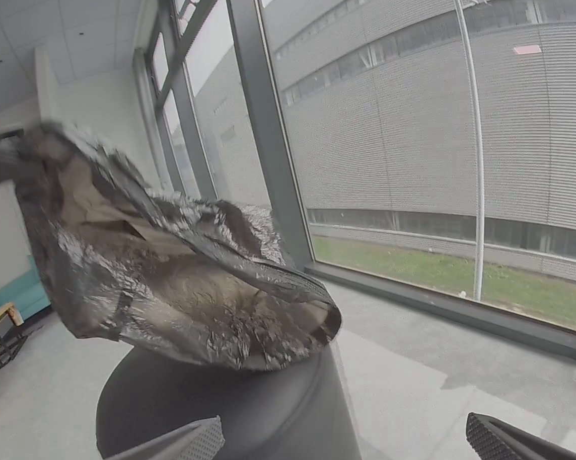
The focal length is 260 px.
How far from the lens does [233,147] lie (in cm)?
209.1

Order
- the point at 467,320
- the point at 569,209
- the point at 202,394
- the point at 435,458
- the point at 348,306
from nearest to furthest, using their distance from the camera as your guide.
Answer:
1. the point at 202,394
2. the point at 435,458
3. the point at 569,209
4. the point at 467,320
5. the point at 348,306

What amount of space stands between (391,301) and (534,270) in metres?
0.594

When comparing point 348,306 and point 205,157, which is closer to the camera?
point 348,306

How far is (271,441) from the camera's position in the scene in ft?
0.554

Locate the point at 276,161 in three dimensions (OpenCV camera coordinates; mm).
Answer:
(-69, -393, 1506)

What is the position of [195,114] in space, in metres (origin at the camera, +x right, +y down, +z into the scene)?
(-0.947, -1.176, 2.589)

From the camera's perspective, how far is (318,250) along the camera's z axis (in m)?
1.538

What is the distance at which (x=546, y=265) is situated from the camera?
567mm

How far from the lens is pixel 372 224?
1150mm

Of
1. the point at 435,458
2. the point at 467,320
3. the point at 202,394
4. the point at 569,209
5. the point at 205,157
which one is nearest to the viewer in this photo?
the point at 202,394

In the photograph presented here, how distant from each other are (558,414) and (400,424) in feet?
1.394

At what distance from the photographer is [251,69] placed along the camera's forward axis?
1367mm

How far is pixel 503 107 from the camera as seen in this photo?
1.896 feet

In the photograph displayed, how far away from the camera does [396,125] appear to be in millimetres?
917

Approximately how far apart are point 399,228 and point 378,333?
45.4 cm

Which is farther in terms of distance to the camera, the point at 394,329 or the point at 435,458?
the point at 394,329

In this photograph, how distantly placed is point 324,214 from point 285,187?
30.0cm

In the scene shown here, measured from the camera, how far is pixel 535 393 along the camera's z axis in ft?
1.258

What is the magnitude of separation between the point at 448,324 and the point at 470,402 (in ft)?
1.180

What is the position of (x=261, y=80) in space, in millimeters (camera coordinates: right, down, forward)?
(-170, -829, 1400)

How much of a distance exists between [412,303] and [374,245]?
1.089 feet

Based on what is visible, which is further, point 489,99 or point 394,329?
point 394,329
